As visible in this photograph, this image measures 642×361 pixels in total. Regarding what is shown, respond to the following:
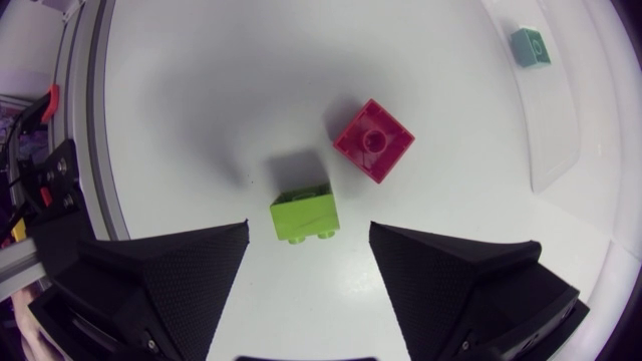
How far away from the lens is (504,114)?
12.7cm

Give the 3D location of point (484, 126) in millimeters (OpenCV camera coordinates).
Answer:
(125, -31, 129)

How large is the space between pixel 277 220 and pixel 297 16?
5.00 inches

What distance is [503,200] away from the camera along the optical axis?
0.134 metres

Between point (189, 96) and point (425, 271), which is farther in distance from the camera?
point (189, 96)

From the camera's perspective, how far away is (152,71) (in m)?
0.133

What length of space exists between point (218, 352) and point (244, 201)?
175 millimetres

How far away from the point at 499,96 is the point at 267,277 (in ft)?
0.726

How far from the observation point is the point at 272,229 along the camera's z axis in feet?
0.466

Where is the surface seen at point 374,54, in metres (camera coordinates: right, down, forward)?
(0.040, -0.072, 0.128)

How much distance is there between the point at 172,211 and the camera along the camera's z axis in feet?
0.472

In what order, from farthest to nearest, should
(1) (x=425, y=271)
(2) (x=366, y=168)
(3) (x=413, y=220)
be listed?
(3) (x=413, y=220) > (2) (x=366, y=168) > (1) (x=425, y=271)

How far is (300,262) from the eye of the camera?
144mm

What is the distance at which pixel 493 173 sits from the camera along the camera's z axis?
13.2 centimetres

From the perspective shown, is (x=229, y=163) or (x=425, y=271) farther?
(x=229, y=163)

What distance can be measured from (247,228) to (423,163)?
0.367ft

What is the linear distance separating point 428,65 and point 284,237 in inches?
5.47

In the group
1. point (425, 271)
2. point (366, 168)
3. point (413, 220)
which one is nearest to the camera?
point (425, 271)

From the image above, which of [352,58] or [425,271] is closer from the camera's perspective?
[425,271]

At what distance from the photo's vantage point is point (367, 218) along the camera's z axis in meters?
0.139

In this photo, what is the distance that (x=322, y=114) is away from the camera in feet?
0.437

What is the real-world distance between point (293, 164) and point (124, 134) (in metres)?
0.144

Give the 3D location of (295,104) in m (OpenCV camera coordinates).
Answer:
(-0.010, -0.038, 0.133)
